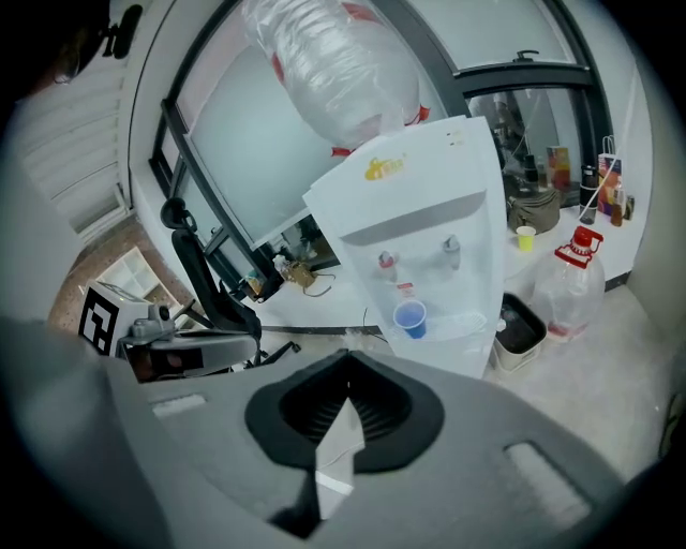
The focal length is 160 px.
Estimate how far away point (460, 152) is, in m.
0.150
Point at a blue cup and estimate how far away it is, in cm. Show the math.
Location: (411, 313)
Edge pixels: (393, 319), (424, 319)
Size in the image = 424 - 393 = 31 px
Real size ≈ 7.0 cm
Distance = focal length * real size / size in the image = 160 * 7.0 / 31 = 36.1 cm
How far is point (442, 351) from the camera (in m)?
0.403
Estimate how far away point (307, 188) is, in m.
0.910
